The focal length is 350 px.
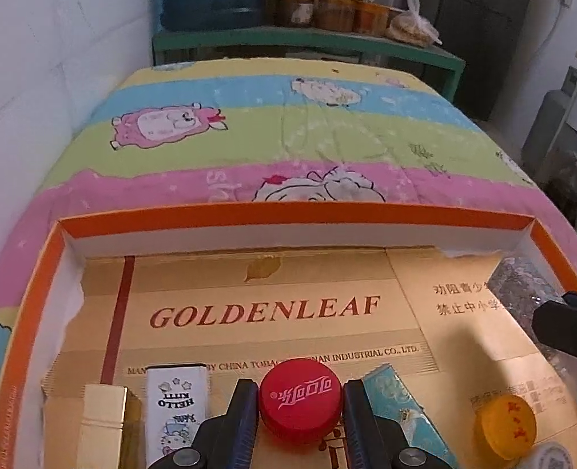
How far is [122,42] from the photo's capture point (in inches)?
19.43

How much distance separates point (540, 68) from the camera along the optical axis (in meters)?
1.548

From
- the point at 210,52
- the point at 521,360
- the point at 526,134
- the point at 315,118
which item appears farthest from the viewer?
the point at 526,134

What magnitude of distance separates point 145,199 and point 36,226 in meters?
0.087

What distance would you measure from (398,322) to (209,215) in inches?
4.34

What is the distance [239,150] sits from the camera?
28.8 cm

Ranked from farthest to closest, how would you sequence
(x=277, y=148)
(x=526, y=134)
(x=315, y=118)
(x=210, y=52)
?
(x=526, y=134), (x=210, y=52), (x=315, y=118), (x=277, y=148)

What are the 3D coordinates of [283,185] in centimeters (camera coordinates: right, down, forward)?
(-0.3, -3.5, 24.8)

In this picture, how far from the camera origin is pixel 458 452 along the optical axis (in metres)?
0.114

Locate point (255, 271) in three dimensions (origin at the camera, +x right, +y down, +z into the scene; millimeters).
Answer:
(-18, 19, 185)

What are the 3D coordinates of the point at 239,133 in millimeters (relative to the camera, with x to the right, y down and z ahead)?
(-45, -94, 315)

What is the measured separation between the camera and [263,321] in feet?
0.529

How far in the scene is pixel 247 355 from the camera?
0.481 ft

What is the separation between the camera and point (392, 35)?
33.16 inches

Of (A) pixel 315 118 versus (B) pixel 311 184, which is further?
(A) pixel 315 118

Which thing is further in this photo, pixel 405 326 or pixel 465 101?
pixel 465 101

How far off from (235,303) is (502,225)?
17.7 cm

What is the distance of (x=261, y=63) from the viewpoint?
0.526 meters

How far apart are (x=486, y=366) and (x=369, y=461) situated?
4.36 inches

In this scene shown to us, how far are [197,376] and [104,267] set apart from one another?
9.8 cm

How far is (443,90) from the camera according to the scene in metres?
0.919

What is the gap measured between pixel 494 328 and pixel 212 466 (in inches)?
6.48
